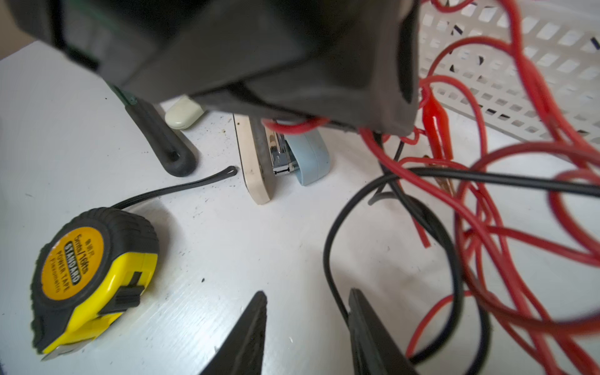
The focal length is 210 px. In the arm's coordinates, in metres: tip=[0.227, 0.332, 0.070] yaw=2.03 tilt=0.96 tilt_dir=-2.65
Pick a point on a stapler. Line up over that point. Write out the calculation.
Stapler: pixel (279, 152)
Going straight down, the gripper lands at: (309, 302)
Gap right in the picture ≈ -0.023 m
Gap up in the picture ≈ 0.098 m
Picture right, in the arm's axes = (cos(yaw), sin(yaw)) = (cos(2.03), sin(2.03)) = (-0.443, 0.896)
Picture up, in the arm's axes = (-sin(yaw), cos(yaw)) = (-0.896, -0.443)
Move = gap right * picture right + gap up * picture up = -0.023 * (-0.443, 0.896) + 0.098 * (-0.896, -0.443) = (-0.078, -0.064) m
New position = tip + move = (0.227, 0.332) + (-0.078, -0.064) = (0.149, 0.268) m
Distance to move = sqrt((-0.078)^2 + (-0.064)^2) = 0.101 m
Lined up before the move (within 0.02 m)? 0.101 >= 0.02, so no
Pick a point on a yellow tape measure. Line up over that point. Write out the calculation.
Yellow tape measure: pixel (91, 279)
Going straight down, the gripper lands at: (309, 302)
Gap right in the picture ≈ -0.132 m
Gap up in the picture ≈ 0.013 m
Picture right, in the arm's axes = (cos(yaw), sin(yaw)) = (cos(2.03), sin(2.03)) = (-0.443, 0.896)
Picture up, in the arm's axes = (-sin(yaw), cos(yaw)) = (-0.896, -0.443)
Move = gap right * picture right + gap up * picture up = -0.132 * (-0.443, 0.896) + 0.013 * (-0.896, -0.443) = (0.047, -0.124) m
New position = tip + move = (0.227, 0.332) + (0.047, -0.124) = (0.274, 0.208) m
Distance to move = sqrt(0.047^2 + (-0.124)^2) = 0.133 m
Lined up before the move (within 0.02 m)? 0.133 >= 0.02, so no
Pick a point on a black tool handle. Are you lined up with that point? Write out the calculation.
Black tool handle: pixel (162, 140)
Going straight down, the gripper lands at: (309, 302)
Gap right in the picture ≈ -0.135 m
Gap up in the picture ≈ 0.125 m
Picture right, in the arm's axes = (cos(yaw), sin(yaw)) = (cos(2.03), sin(2.03)) = (-0.443, 0.896)
Picture up, in the arm's axes = (-sin(yaw), cos(yaw)) = (-0.896, -0.443)
Move = gap right * picture right + gap up * picture up = -0.135 * (-0.443, 0.896) + 0.125 * (-0.896, -0.443) = (-0.052, -0.176) m
New position = tip + move = (0.227, 0.332) + (-0.052, -0.176) = (0.175, 0.156) m
Distance to move = sqrt((-0.052)^2 + (-0.176)^2) = 0.184 m
Lined up (within 0.02 m)? 0.184 >= 0.02, so no
